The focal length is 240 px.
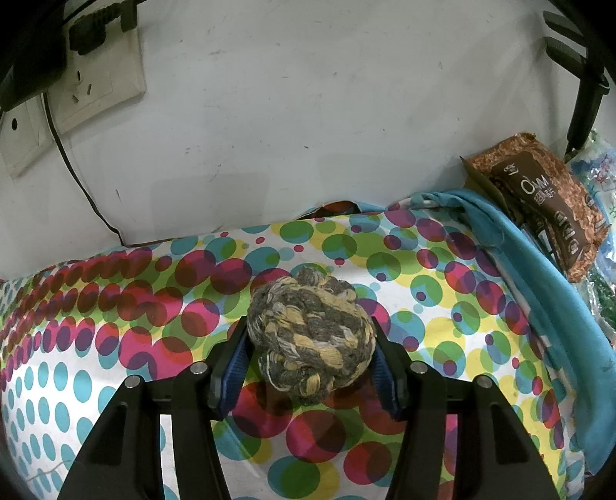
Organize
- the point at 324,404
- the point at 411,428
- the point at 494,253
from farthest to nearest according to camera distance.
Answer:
the point at 494,253 > the point at 324,404 > the point at 411,428

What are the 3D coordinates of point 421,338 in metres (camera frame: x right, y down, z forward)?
(0.065, 0.044, 0.119)

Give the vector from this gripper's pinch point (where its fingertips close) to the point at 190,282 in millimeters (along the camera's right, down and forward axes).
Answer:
(-78, -22, 13)

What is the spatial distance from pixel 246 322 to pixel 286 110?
0.12 m

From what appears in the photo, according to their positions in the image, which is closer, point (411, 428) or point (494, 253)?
point (411, 428)

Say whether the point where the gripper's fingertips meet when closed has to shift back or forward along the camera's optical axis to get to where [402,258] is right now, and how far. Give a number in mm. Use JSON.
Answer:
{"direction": "forward", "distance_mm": 25}

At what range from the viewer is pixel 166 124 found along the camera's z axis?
4.21 inches

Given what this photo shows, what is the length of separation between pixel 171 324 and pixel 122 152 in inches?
4.65

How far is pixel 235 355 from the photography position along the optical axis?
0.272ft

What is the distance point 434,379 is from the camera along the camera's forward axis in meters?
0.07

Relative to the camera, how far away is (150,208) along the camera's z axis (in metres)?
0.15

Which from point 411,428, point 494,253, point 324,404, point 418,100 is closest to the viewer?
point 411,428

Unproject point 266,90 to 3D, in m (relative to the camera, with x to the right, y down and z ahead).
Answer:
(-0.023, -0.097, 0.108)

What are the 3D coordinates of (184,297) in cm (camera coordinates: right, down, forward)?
(-7.8, 2.3, 13.5)

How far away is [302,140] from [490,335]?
0.18m

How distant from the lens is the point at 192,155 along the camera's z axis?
128mm

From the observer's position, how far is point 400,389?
66 mm

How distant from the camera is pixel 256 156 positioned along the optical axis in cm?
14.0

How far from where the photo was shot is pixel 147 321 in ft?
0.40

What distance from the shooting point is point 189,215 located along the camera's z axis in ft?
0.54

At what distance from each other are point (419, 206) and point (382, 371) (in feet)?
0.52

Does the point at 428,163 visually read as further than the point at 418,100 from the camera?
Yes

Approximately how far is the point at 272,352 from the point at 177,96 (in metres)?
0.14

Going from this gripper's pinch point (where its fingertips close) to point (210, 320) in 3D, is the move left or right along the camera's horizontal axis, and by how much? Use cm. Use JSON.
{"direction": "left", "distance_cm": 5.7}

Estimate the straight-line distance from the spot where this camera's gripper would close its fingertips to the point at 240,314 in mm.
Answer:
40

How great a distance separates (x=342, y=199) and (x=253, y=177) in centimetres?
7.2
